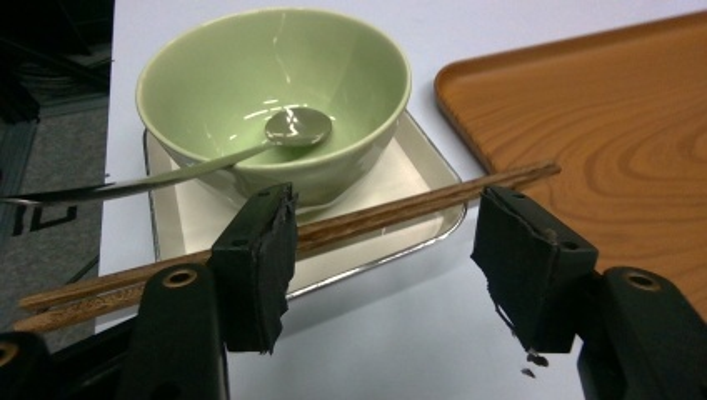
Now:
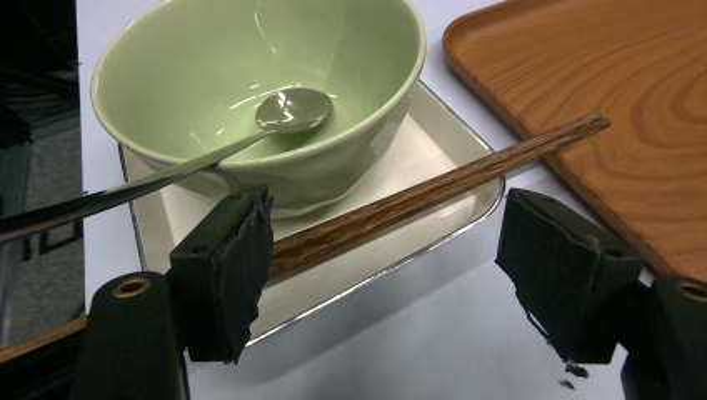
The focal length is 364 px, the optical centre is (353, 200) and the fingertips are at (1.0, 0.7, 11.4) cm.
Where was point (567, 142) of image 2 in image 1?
[524, 181]
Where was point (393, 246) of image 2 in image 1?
[365, 250]
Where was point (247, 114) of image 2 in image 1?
[258, 124]
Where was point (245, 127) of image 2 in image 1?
[255, 136]
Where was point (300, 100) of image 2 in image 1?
[305, 119]
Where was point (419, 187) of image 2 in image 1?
[394, 203]
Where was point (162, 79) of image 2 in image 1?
[191, 86]
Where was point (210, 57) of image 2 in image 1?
[233, 73]
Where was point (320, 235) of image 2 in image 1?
[308, 233]
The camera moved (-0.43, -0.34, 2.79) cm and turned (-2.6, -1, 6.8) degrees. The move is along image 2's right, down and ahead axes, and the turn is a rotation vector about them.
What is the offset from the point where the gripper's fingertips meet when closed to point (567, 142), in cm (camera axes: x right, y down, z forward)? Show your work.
Same point in image 1: (524, 181)
Lens distortion: small
Without the rotation = (524, 181) rotated by (2.6, 1, -6.8) degrees = (528, 143)
Shift in x = 528 − 567 = -39 px
Pixels from centre = 528 − 353 = 175 px
Depth = (focal length × move right − pixels from centre × move ahead) / shift = (364 × (-0.43) − 175 × 2.79) / (-39) = (-156.52 − 488.25) / (-39) = -644.77 / (-39) = 16.5 cm
Right of the camera = (x − centre x) × depth / focal length = (567 − 353) × 16.5 / 364 = 9.7 cm
Down from the camera = (y − centre y) × depth / focal length = (142 − 200) × 16.5 / 364 = -2.6 cm
Offset = (right, down, depth) − fingertips = (9.7, -2.6, 16.5) − (1.0, 0.7, 11.4) = (8.7, -3.3, 5.1) cm
If I closed now, would that point be between the fingertips? no
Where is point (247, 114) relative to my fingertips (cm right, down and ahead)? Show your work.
Same point in image 1: (258, 124)
Lens distortion: small
Without the rotation = (258, 124) rotated by (2.6, 1, -6.8) degrees = (255, 119)
Shift in x = 255 − 247 = 8 px, too small to triangulate
Depth by eye ≈ 18.8 cm
Right of the camera = (x − centre x) × depth / focal length = (247 − 353) × 18.8 / 364 = -5.5 cm
Down from the camera = (y − centre y) × depth / focal length = (114 − 200) × 18.8 / 364 = -4.4 cm
Offset = (right, down, depth) − fingertips = (-5.5, -4.4, 18.8) − (1.0, 0.7, 11.4) = (-6.5, -5.1, 7.4) cm
If I closed now, would that point be between the fingertips? no
